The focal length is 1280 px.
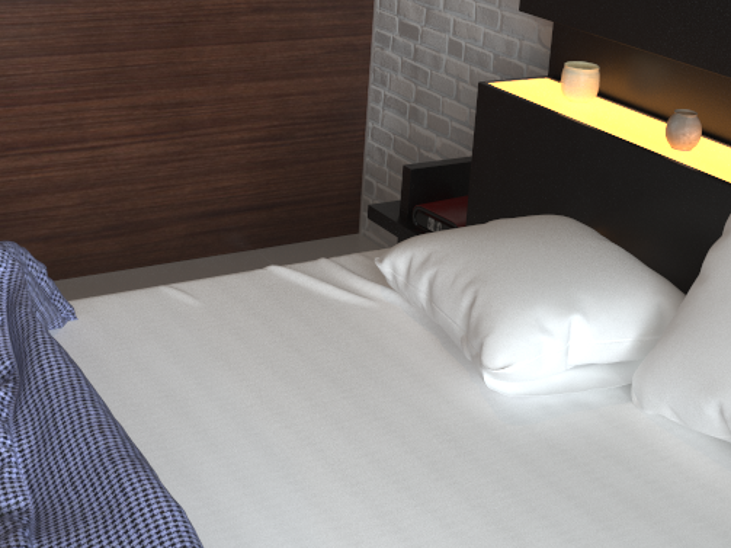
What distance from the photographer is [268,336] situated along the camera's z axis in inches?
97.0

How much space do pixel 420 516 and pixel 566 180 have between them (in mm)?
1093

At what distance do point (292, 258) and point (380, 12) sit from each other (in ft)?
2.64

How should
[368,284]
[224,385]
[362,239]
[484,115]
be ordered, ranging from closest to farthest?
[224,385], [368,284], [484,115], [362,239]

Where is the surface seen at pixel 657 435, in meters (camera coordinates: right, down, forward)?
(0.49, 0.26, 2.22)

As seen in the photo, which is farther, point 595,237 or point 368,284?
point 368,284

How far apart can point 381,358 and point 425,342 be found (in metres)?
0.11

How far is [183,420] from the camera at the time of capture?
2156 mm

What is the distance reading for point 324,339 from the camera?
247 centimetres

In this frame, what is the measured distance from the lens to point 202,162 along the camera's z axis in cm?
381

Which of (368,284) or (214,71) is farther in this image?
(214,71)

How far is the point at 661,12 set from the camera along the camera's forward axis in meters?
2.64

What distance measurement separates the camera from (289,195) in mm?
4021

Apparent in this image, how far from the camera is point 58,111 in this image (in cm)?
352

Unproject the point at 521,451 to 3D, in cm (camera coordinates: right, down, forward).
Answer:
(25, 28, 214)

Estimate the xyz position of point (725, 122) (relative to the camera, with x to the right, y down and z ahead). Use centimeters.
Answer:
(76, -32, 269)

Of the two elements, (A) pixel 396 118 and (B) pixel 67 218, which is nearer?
(B) pixel 67 218

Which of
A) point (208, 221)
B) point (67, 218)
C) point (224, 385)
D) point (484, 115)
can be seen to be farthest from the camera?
point (208, 221)

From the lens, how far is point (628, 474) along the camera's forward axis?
210 centimetres

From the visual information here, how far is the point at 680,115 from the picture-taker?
102 inches

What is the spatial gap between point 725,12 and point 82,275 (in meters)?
2.05

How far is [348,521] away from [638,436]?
1.85 ft

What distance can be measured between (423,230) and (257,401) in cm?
125
